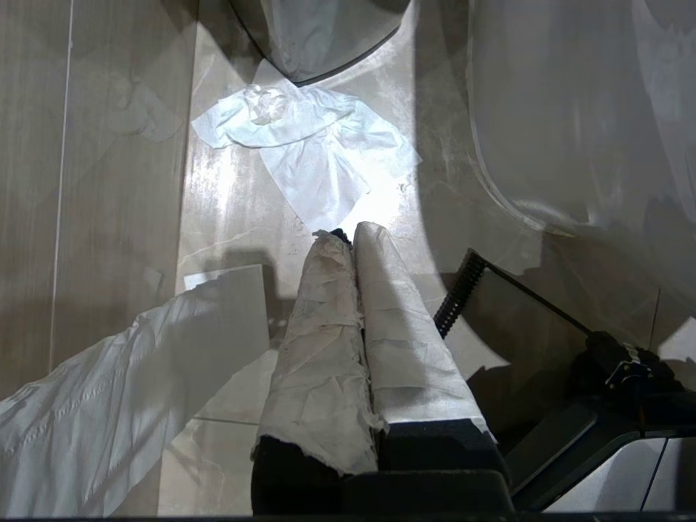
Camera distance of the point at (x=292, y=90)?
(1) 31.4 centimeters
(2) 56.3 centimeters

2

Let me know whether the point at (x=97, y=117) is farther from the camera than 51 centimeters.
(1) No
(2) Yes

1

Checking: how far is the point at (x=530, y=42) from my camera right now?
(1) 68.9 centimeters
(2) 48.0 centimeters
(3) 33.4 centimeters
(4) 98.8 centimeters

2

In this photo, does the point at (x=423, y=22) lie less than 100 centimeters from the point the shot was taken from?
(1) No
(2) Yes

2

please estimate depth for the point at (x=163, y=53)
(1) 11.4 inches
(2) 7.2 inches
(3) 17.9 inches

3

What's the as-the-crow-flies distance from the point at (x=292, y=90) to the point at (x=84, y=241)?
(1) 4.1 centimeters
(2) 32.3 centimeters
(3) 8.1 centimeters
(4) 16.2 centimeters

2

